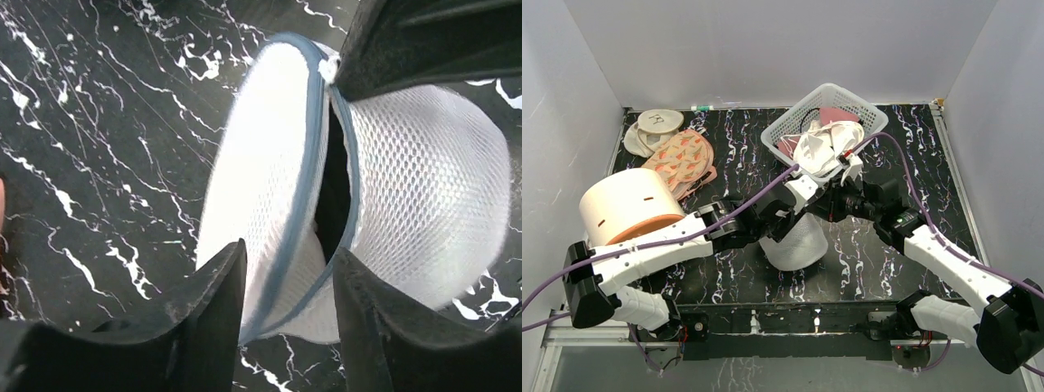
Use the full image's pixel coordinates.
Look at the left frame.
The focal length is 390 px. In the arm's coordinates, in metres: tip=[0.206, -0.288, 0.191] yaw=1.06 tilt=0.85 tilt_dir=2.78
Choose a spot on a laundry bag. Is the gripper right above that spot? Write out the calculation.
Laundry bag: pixel (424, 181)
Where the gripper would land: (287, 251)
Gap right in the image ≈ 0.054 m
Gap up in the image ≈ 0.027 m
Image right, in the arm's axes = (cos(yaw), sin(yaw)) = (cos(1.06), sin(1.06)) = (0.489, 0.872)
Image up, in the arm's axes = (-sin(yaw), cos(yaw)) = (-0.872, 0.489)
Move = gap right × image right + gap up × image up = 0.054 × (0.489, 0.872) + 0.027 × (-0.872, 0.489) = (0.003, 0.060) m
Target = tip + move = (0.206, -0.288) + (0.003, 0.060) = (0.209, -0.228) m
Distance to move = √(0.003² + 0.060²) = 0.060 m
Lined up (within 0.02 m)? 0.060 ≥ 0.02, so no
